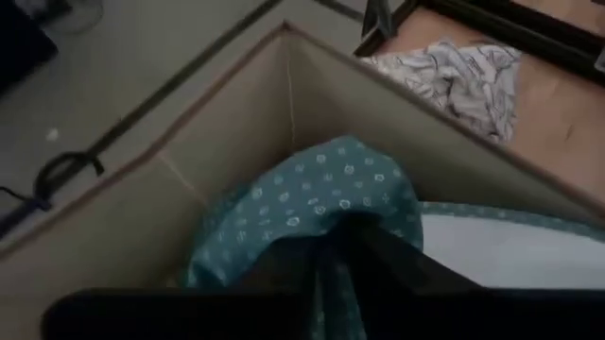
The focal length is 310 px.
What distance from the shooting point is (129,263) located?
224mm

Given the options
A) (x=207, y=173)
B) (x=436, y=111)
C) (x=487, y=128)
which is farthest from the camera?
(x=487, y=128)

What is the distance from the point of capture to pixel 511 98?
0.406 meters

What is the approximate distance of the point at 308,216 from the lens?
91 millimetres

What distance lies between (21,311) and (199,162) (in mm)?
131

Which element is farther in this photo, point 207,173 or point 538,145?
point 538,145

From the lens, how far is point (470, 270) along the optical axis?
0.593 feet

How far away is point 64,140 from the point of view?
1301mm

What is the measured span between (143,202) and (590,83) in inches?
24.55

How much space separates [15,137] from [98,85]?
1.320 feet

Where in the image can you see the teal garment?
(321, 196)

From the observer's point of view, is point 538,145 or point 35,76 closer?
point 538,145

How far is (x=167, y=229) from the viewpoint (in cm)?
24.1

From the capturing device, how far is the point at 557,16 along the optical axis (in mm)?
511

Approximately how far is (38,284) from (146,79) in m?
1.452

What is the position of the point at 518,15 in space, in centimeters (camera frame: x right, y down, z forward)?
(36.1, -26.7, 51.1)

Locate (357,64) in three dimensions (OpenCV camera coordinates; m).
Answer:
(0.037, -0.076, 0.214)

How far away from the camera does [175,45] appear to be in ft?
4.833
